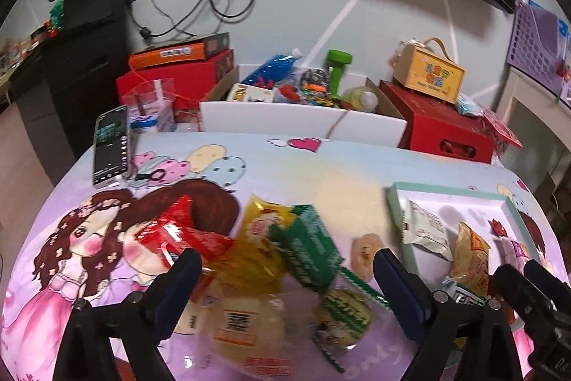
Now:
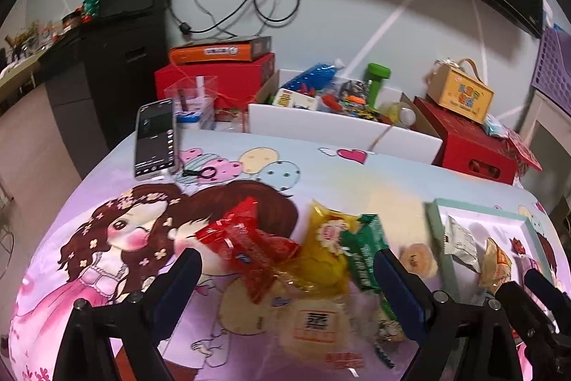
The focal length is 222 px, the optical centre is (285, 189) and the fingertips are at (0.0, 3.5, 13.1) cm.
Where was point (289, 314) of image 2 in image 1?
[213, 313]
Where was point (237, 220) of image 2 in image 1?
[169, 219]
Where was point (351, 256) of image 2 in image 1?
[284, 252]
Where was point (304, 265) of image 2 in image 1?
[234, 263]
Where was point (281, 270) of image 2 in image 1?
[210, 268]
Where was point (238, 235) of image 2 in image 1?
[168, 234]
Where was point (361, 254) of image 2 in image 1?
[291, 249]
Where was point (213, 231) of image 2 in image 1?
[148, 232]
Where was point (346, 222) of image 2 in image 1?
[280, 214]
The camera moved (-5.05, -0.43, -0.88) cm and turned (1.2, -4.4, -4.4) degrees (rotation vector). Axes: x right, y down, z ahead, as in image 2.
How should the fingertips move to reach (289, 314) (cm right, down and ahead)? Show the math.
Same point in image 1: (213, 313)
Lens distortion: too large to triangulate
Depth by eye ≈ 14.4 cm
Right of the camera ≈ 0.2 cm
Down from the camera ≈ 9.1 cm
From the fingertips = (right, down, depth) − fingertips = (0.2, 9.1, 14.4) − (0.0, 3.5, 13.1) = (0.2, 5.6, 1.3) cm
Would the fingertips close on that exact spot? no
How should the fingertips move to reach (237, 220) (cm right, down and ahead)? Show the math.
Same point in image 1: (169, 219)
Lens distortion: too large to triangulate
Depth by eye ≈ 19.9 cm
Right of the camera ≈ -4.5 cm
Down from the camera ≈ 2.8 cm
From the fingertips = (right, down, depth) − fingertips = (-4.5, 2.8, 19.9) − (0.0, 3.5, 13.1) = (-4.5, -0.7, 6.8) cm
Would the fingertips close on that exact spot? no
